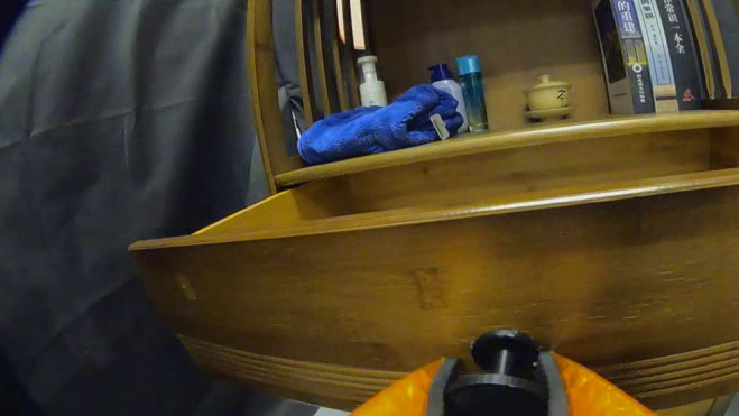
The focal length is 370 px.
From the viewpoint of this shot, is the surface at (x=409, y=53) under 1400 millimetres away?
yes
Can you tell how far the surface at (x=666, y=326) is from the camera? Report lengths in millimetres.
around 110 millimetres
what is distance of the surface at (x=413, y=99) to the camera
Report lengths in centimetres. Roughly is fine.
around 43 centimetres
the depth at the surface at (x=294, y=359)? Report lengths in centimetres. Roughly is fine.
around 20 centimetres
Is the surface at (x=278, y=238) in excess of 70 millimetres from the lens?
yes
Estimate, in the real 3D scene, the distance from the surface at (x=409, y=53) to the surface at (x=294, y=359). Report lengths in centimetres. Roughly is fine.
around 69 centimetres
